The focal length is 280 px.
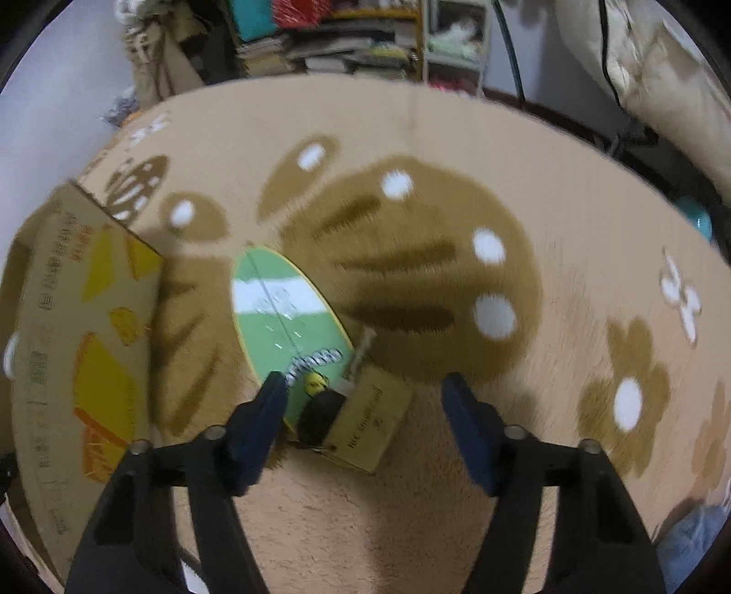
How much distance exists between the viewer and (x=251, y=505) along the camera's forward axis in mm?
119

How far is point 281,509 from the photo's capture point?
0.118 meters

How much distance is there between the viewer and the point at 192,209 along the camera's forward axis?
19.3 cm

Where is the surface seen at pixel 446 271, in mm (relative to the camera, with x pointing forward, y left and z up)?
(156, -47, 18)

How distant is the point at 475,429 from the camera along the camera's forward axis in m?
0.076

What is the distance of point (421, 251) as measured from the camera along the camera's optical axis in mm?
161

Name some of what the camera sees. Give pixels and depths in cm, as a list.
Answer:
- small brown carton (370,420): 12.7 cm
- green oval board (283,311): 15.6 cm
- carpet (456,136): 20.3 cm

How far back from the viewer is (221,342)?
0.508ft

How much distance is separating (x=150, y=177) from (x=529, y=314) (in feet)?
1.195

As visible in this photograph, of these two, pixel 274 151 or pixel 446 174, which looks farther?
pixel 274 151

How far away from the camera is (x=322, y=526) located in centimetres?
11.4

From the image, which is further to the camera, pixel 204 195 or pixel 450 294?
pixel 204 195

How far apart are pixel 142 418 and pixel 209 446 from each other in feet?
0.407

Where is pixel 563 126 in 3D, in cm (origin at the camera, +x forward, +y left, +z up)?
(78.9, -84.1, 74.7)

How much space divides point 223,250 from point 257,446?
0.475ft

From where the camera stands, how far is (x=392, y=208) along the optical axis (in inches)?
6.79

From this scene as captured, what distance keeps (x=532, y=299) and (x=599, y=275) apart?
6.9 cm

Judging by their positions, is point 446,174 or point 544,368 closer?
point 544,368
